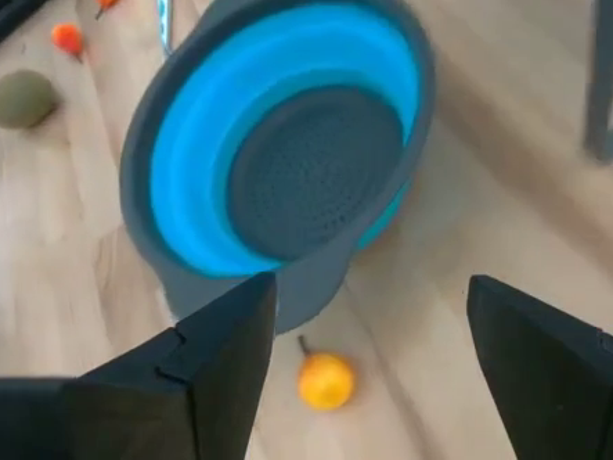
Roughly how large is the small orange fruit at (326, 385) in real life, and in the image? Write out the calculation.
Physical size ≈ 2.9 cm
Opposite edges: (326, 354), (326, 409)
Apparent size = 409 - 354 = 55 px
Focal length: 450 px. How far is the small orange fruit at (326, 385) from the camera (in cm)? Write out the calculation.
Distance from the camera = focal length · physical size / apparent size = 450 · 2.9 / 55 = 23.7 cm
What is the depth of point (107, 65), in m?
0.481
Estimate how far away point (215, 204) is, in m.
0.312
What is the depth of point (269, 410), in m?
0.272
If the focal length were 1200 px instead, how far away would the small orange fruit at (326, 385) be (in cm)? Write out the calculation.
Distance from the camera = focal length · physical size / apparent size = 1200 · 2.9 / 55 = 63.3 cm
